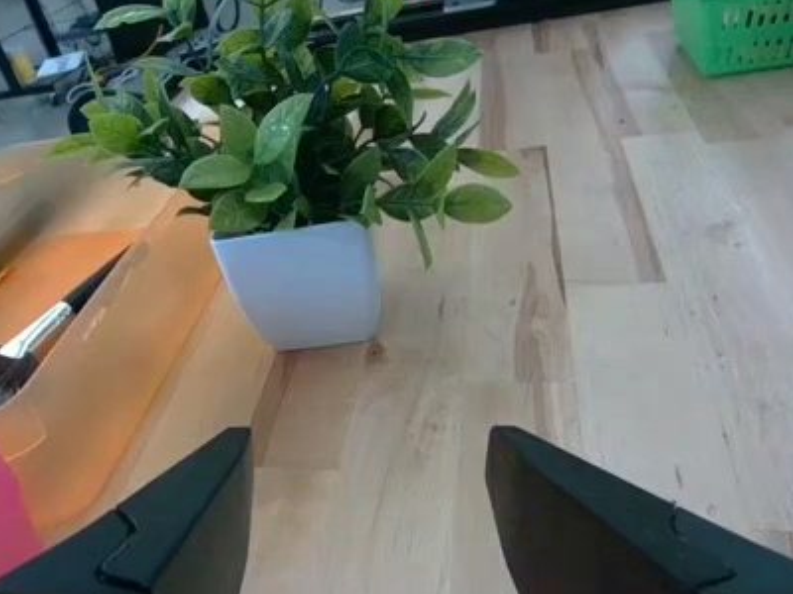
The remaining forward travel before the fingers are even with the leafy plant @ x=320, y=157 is 16.5 centimeters.
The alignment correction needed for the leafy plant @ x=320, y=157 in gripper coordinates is 0.9 centimeters left and 3.6 centimeters up.
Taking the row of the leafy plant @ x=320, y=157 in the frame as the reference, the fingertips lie below it.
